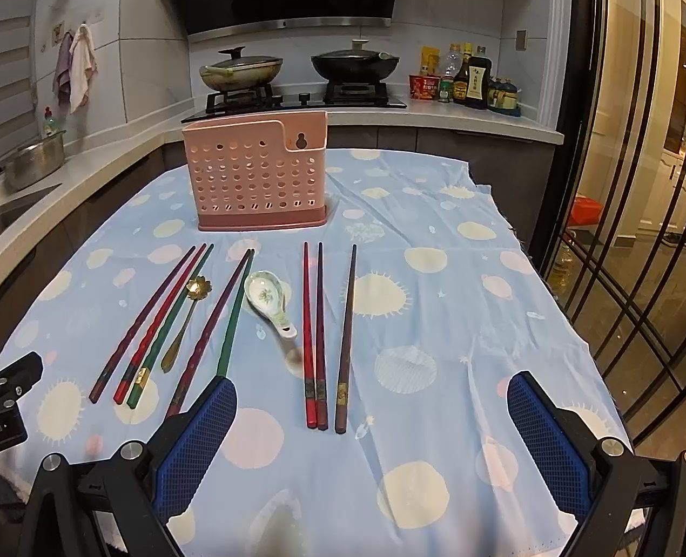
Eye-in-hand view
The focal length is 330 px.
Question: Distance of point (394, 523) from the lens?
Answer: 6.3 inches.

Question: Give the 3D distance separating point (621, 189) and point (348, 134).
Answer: 34.1 inches.

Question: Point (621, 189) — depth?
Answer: 28.9 inches.

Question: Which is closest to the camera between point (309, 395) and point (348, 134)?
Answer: Point (309, 395).

